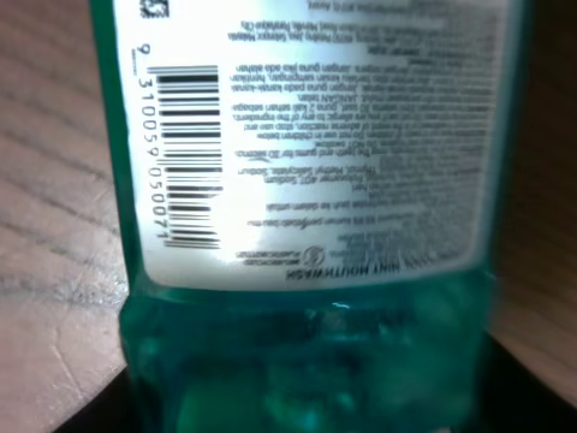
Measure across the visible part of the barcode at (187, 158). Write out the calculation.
Real span ≈ 2.7 cm
Opposite edges: (183, 66), (192, 248)
Apparent span = √((192 - 183)² + (248 - 66)²) = 182 px
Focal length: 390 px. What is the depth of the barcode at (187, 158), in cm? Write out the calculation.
Depth = focal length · real span / apparent span = 390 · 2.7 / 182 = 5.8 cm
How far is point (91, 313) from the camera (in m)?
0.099
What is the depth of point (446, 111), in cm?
6.1
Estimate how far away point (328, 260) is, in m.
0.060
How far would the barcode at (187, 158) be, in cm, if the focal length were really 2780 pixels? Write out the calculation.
Depth = focal length · real span / apparent span = 2780 · 2.7 / 182 = 41.2 cm
